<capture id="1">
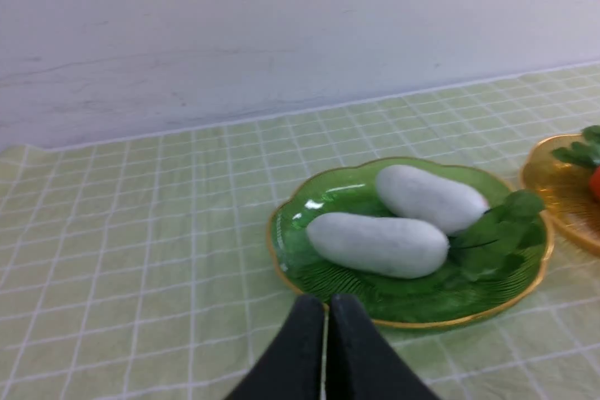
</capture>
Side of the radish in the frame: right.
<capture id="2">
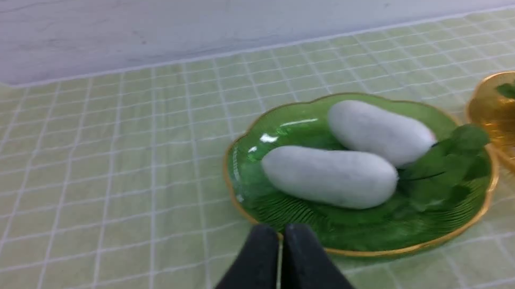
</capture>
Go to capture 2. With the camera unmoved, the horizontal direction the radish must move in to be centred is left.
